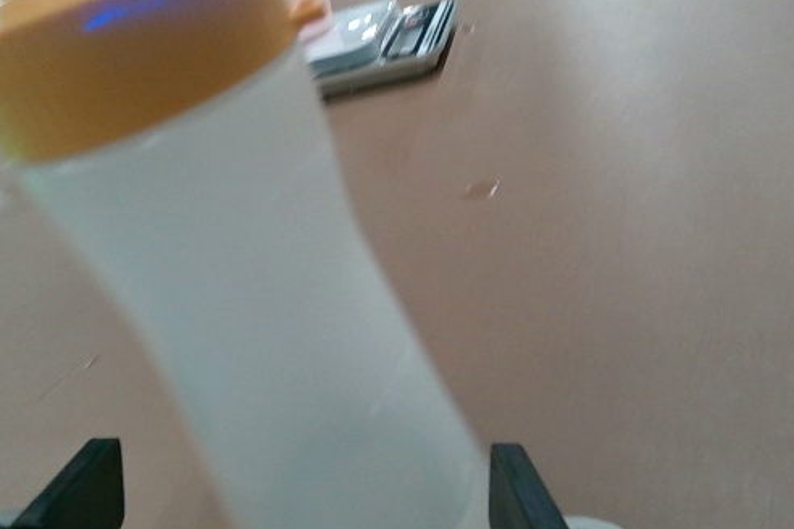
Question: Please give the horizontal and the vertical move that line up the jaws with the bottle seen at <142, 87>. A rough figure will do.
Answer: 2 centimeters left / 9 centimeters up

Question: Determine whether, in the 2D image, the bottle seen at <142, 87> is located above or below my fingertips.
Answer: above

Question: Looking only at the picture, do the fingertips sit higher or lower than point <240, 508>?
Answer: higher

